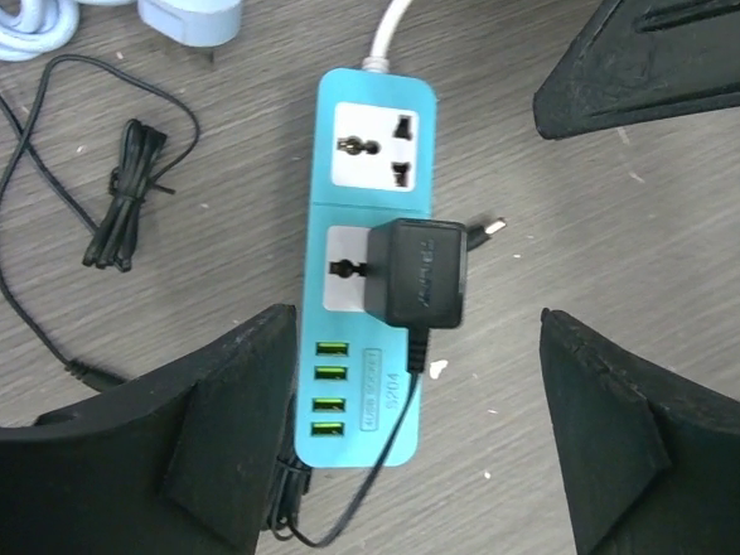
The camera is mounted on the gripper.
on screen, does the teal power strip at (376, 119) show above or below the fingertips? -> Above.
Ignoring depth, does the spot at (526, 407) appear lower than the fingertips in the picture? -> Yes.
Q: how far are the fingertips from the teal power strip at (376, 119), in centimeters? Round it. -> 10 cm.
